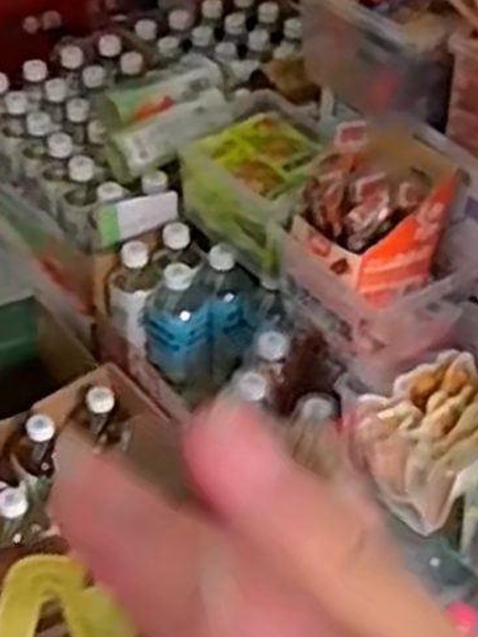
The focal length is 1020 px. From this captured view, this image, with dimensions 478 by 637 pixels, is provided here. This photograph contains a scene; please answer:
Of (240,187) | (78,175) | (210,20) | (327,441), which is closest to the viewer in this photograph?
(327,441)

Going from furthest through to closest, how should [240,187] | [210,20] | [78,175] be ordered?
[210,20]
[78,175]
[240,187]

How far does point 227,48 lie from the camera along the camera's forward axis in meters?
1.60

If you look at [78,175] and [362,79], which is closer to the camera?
[362,79]

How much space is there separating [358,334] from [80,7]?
138.3 cm

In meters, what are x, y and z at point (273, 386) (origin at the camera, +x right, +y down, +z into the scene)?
(0.039, 0.079, 1.179)

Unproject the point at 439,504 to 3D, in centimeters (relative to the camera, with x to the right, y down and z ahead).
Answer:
(19.7, 18.3, 98.9)

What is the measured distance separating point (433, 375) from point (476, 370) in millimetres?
44

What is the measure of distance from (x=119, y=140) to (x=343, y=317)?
15.53 inches

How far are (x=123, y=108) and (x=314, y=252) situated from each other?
1.211ft

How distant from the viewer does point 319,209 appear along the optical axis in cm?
111.1

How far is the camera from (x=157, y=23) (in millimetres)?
1612

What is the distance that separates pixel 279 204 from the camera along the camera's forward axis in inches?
45.91

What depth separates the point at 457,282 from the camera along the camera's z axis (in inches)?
41.79

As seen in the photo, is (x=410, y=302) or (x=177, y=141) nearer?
(x=410, y=302)

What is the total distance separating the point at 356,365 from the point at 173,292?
0.873 feet

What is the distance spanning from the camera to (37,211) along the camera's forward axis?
1428 mm

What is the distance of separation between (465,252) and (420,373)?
139mm

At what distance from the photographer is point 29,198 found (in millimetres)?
1433

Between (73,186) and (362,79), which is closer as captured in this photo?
(362,79)

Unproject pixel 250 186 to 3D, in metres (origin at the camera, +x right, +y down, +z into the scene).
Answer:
(0.013, -0.147, 1.208)

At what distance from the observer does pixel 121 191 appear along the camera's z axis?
51.11 inches

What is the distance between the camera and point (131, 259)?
1.27 meters
